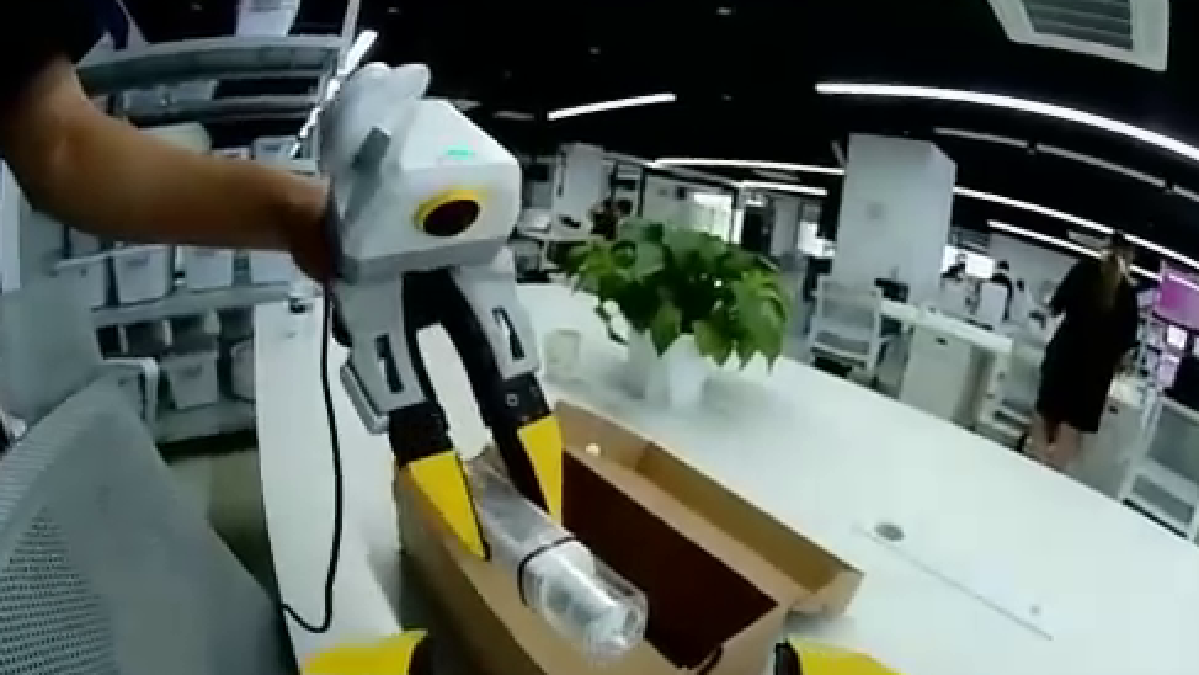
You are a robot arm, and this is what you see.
To fit around the bottle at column 594, row 609, the fingers should spread 1.2 inches.
The distance between the lens and the bottle at column 594, row 609 is 6.5 inches.
Comparing the box at column 720, row 567 with the potted plant at column 700, row 301, the object at greater depth is the potted plant.
